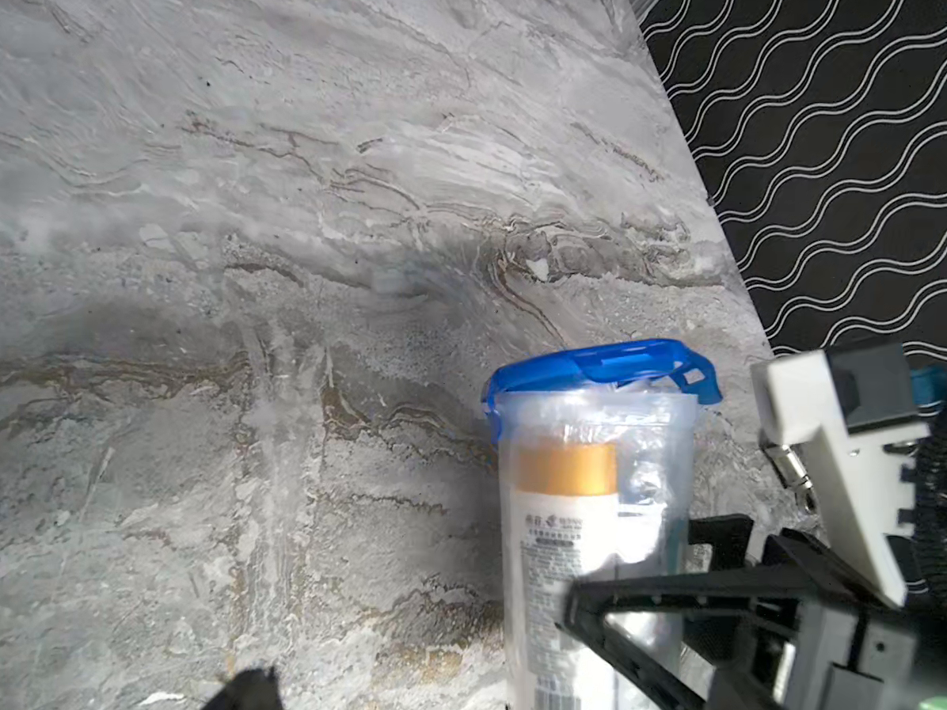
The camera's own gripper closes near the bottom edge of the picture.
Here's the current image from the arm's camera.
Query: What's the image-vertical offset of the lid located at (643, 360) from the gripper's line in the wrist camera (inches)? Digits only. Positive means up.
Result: 0.2
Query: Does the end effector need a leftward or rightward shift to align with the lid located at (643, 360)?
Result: right
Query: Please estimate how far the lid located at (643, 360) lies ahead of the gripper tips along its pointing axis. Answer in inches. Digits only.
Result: 5.2
